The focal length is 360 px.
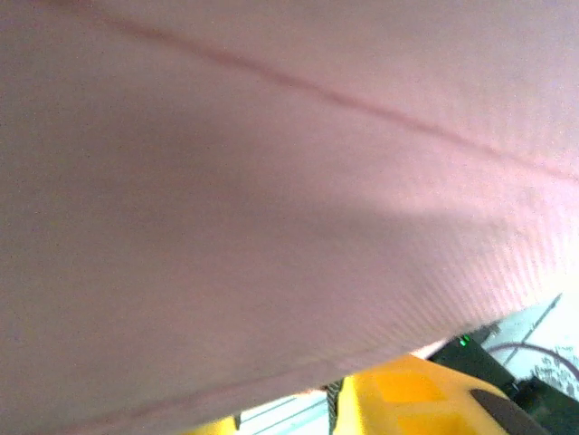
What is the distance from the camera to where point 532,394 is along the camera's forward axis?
1.008 feet

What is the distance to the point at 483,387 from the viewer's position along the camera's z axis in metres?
0.065

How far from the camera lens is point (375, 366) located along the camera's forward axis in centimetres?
7.2

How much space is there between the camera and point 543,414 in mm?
290

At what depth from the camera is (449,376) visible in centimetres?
6.8

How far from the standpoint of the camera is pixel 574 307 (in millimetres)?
537

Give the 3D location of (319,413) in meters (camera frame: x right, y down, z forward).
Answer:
(0.033, 0.175, 0.320)

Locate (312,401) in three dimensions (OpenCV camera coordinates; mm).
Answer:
(24, 151, 298)

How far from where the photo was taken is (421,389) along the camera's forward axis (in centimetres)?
6.9

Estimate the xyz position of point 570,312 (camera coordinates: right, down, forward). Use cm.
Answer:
(43.9, 14.0, 53.9)

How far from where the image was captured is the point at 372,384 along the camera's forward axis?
0.067m

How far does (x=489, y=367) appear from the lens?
0.338 metres
